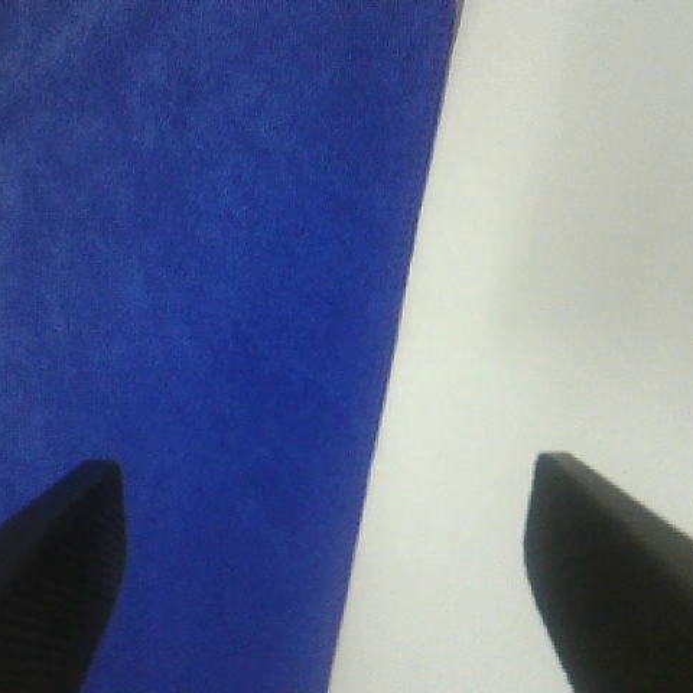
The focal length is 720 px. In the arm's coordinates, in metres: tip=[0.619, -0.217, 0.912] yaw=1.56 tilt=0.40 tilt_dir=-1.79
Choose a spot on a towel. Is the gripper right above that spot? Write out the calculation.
Towel: at (134, 276)
Going straight down, the gripper lands at: (480, 293)
Error right in the image ≈ -0.148 m
Error up in the image ≈ -0.007 m (measured in the arm's xy plane; from this camera angle, the point appears above the landing spot)
Image right, in the arm's axes = (cos(yaw), sin(yaw)) = (cos(1.56), sin(1.56)) = (0.011, 1.000)
Image up, in the arm's axes = (-sin(yaw), cos(yaw)) = (-1.000, 0.011)
Move = error right × image right + error up × image up = -0.148 × (0.011, 1.000) + (-0.007) × (-1.000, 0.011) = (0.005, -0.148) m
Target = tip + move = (0.619, -0.217) + (0.005, -0.148) = (0.624, -0.365) m
Distance to move = √(0.005² + (-0.148)²) = 0.148 m
Lined up (within 0.02 m)? 0.148 ≥ 0.02, so no
